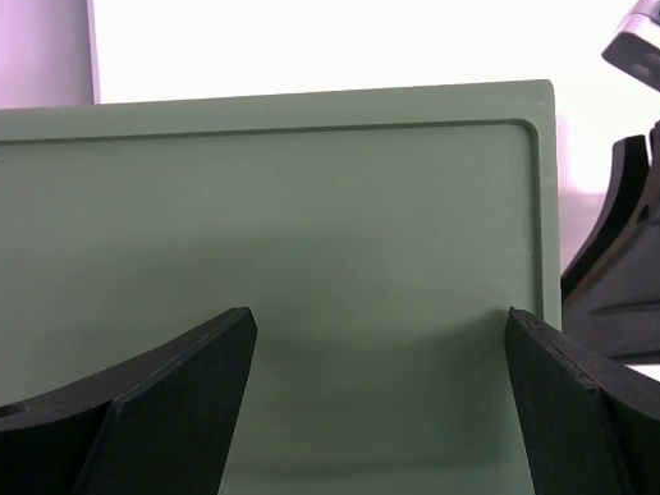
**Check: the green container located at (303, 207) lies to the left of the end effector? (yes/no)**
Yes

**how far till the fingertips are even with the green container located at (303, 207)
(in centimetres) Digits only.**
3

